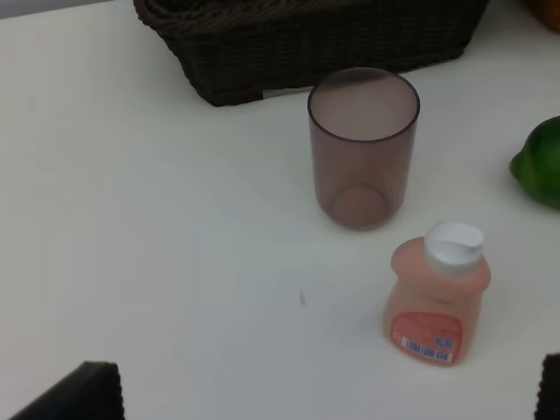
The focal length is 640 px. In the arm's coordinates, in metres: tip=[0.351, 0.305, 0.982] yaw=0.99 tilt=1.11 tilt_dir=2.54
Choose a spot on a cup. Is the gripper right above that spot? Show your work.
Cup: pixel (363, 145)
Where the gripper would land: below the picture
Gap right in the picture ~ 0.033 m
Gap up in the picture ~ 0.218 m
Picture right, in the arm's axes = (cos(yaw), sin(yaw)) = (cos(0.99), sin(0.99)) = (0.549, 0.836)
Picture up, in the arm's axes = (-sin(yaw), cos(yaw)) = (-0.836, 0.549)
Move = gap right * picture right + gap up * picture up = 0.033 * (0.549, 0.836) + 0.218 * (-0.836, 0.549) = (-0.164, 0.147) m
New position = tip + move = (0.351, 0.305) + (-0.164, 0.147) = (0.187, 0.452) m
Distance to move = sqrt((-0.164)**2 + 0.147**2) = 0.220 m
Lined up (within 0.02 m)? 0.220 >= 0.02, so no
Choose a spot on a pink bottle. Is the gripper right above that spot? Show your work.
Pink bottle: pixel (438, 298)
Where the gripper would land: below the picture
Gap right in the picture ~ 0.069 m
Gap up in the picture ~ 0.127 m
Picture right, in the arm's axes = (cos(yaw), sin(yaw)) = (cos(0.99), sin(0.99)) = (0.549, 0.836)
Picture up, in the arm's axes = (-sin(yaw), cos(yaw)) = (-0.836, 0.549)
Move = gap right * picture right + gap up * picture up = 0.069 * (0.549, 0.836) + 0.127 * (-0.836, 0.549) = (-0.068, 0.127) m
New position = tip + move = (0.351, 0.305) + (-0.068, 0.127) = (0.283, 0.432) m
Distance to move = sqrt((-0.068)**2 + 0.127**2) = 0.144 m
Lined up (within 0.02 m)? 0.144 >= 0.02, so no
